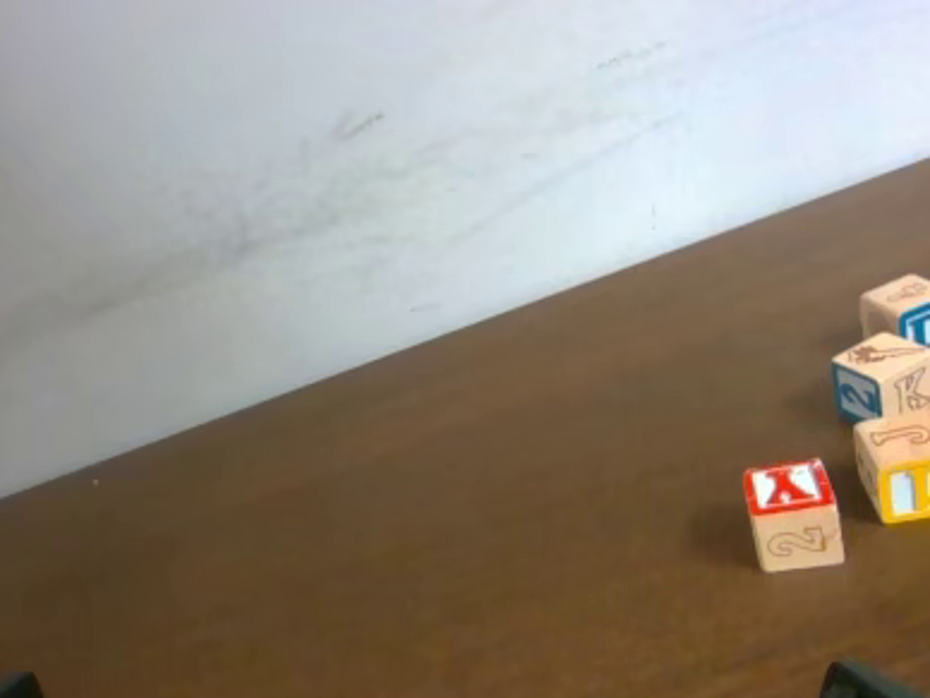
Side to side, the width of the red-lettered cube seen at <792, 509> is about 3.1 cm.
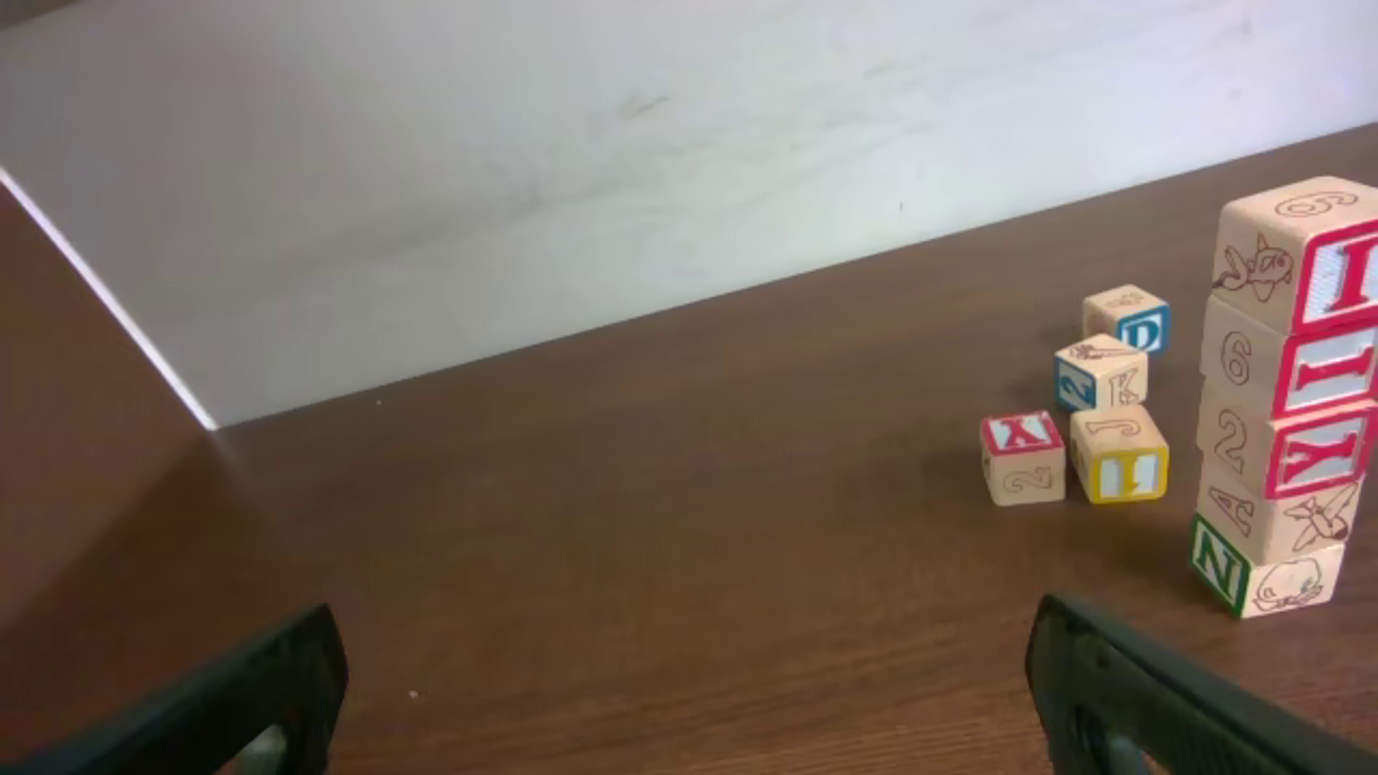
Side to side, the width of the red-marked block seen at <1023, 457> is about 3.4 cm.
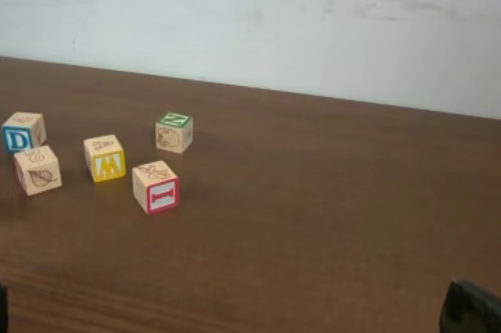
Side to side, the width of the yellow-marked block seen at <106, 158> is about 3.3 cm.
